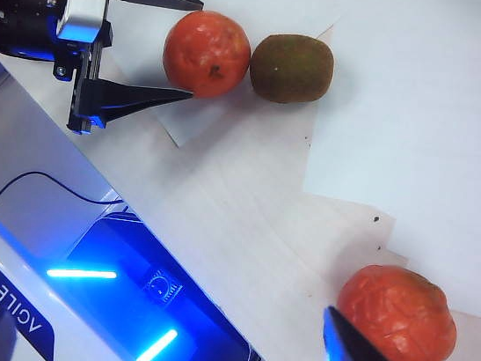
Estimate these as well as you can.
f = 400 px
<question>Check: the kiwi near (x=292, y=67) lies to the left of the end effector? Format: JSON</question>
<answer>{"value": false}</answer>
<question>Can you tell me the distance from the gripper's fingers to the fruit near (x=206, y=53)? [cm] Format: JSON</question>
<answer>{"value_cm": 26.1}</answer>
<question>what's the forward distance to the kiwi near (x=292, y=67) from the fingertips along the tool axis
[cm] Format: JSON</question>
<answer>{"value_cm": 26.3}</answer>
